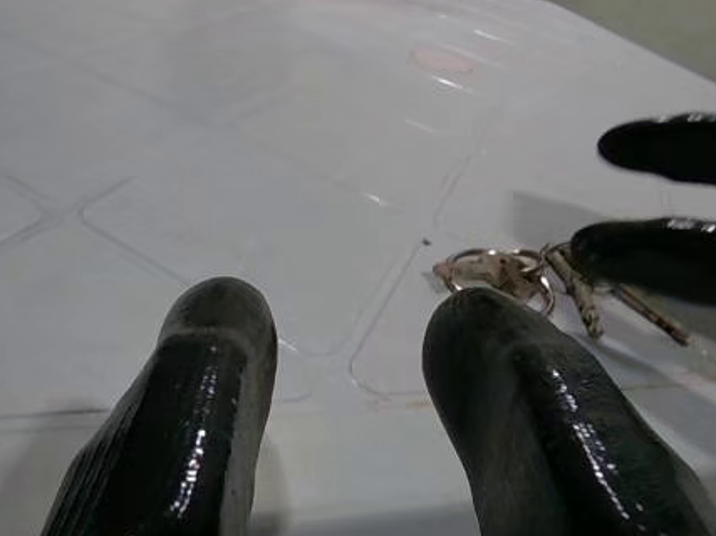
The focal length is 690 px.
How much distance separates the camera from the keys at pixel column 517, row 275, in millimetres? 263 millimeters.
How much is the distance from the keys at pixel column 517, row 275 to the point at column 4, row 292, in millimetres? 178 millimeters.
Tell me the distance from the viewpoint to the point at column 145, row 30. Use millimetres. 445 millimeters.
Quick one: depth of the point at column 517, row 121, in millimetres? 452 millimeters.
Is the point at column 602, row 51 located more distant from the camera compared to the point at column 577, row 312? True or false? True.
